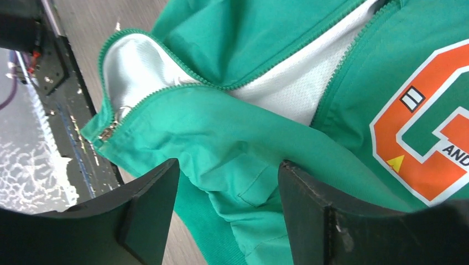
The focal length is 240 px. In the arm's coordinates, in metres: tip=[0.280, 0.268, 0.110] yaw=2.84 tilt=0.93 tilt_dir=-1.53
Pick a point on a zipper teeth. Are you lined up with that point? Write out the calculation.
Zipper teeth: at (333, 77)
Going straight down, the gripper lands at: (250, 157)
Gap right in the image ≈ 0.060 m
Gap up in the image ≈ 0.060 m
Image right, in the arm's axes = (cos(yaw), sin(yaw)) = (cos(2.84), sin(2.84)) = (-0.955, 0.297)
Image up, in the arm's axes = (-sin(yaw), cos(yaw)) = (-0.297, -0.955)
Move = gap right * image right + gap up * image up = 0.060 * (-0.955, 0.297) + 0.060 * (-0.297, -0.955) = (-0.075, -0.039) m
New position = tip + move = (0.280, 0.268) + (-0.075, -0.039) = (0.205, 0.229) m
Distance to move = sqrt((-0.075)^2 + (-0.039)^2) = 0.085 m
Lined up (within 0.02 m)? 0.085 >= 0.02, so no
